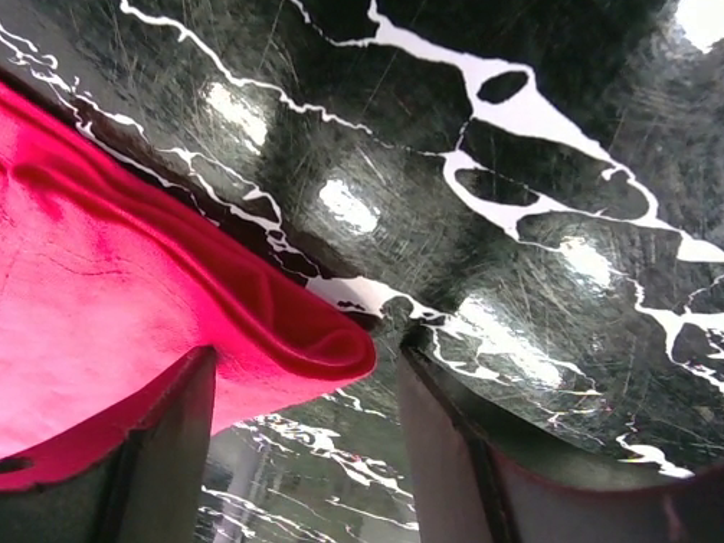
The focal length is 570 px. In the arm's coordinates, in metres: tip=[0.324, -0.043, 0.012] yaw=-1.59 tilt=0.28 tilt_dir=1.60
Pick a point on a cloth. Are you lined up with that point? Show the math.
Cloth: at (25, 284)
Spot straight below the gripper: (304, 357)
Gap right in the image ~ -0.075 m
Gap up in the image ~ 0.014 m
Image right, in the arm's axes = (cos(yaw), sin(yaw)) = (cos(-1.59), sin(-1.59)) = (-0.019, -1.000)
Image up, in the arm's axes = (-sin(yaw), cos(yaw)) = (1.000, -0.019)
Move = gap right * image right + gap up * image up = -0.075 * (-0.019, -1.000) + 0.014 * (1.000, -0.019) = (0.015, 0.075) m
New position = tip + move = (0.324, -0.043) + (0.015, 0.075) = (0.339, 0.032) m
Length of the move = sqrt(0.015**2 + 0.075**2) = 0.076 m
Lined up (within 0.02 m)? 0.076 >= 0.02, so no
